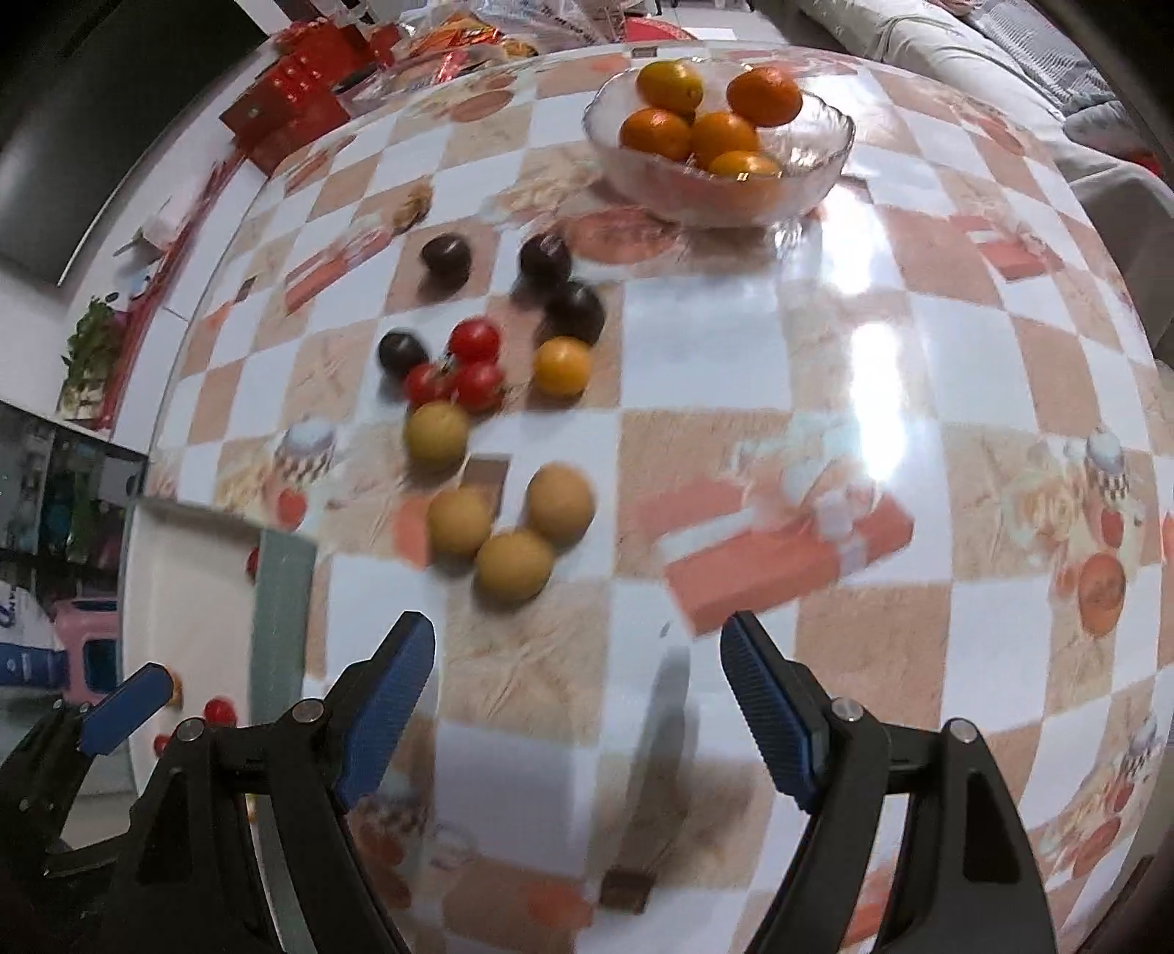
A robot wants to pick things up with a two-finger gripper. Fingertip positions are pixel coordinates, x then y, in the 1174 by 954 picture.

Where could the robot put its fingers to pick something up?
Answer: [[382, 234], [454, 188]]

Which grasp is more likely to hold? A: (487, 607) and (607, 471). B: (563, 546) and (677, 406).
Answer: A

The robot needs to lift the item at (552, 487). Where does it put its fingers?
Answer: [[473, 612], [552, 437]]

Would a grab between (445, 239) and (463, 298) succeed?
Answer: Yes

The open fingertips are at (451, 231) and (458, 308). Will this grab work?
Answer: Yes

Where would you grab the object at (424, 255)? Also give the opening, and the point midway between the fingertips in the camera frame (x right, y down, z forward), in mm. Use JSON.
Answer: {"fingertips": [[419, 292], [492, 240]], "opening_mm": 46, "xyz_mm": [-62, -121, 203]}

